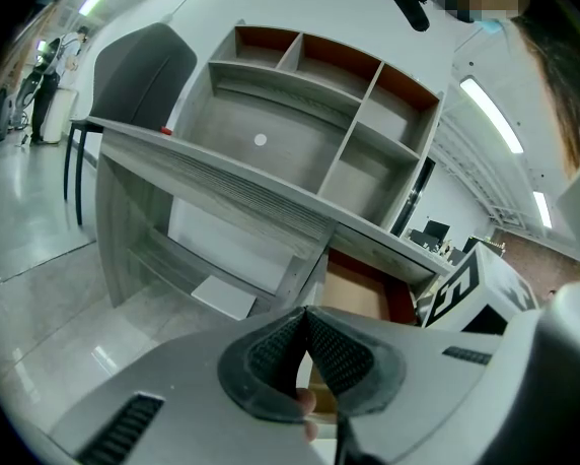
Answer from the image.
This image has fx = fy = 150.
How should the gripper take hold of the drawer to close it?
It doesn't need to grip it; it can push gently and squarely on the middle of the drawer's front until it slides shut.
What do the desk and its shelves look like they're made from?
They look like they're made of wood or board with a pale grey wood-grain finish.
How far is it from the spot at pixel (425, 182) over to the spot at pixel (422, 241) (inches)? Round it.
58 inches.
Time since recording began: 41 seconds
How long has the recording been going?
It has been going for 41 seconds.
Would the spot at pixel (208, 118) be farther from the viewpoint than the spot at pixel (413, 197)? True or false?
False.
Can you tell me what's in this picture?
A gripper's dark ridged fingers point towards a desk with a shelf unit on top and an open drawer, in a bright room with a dark chair and a shiny floor.
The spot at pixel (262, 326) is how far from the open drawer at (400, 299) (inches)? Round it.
11 inches.
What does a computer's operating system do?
It manages the computer's hardware and lets other programs run on it.
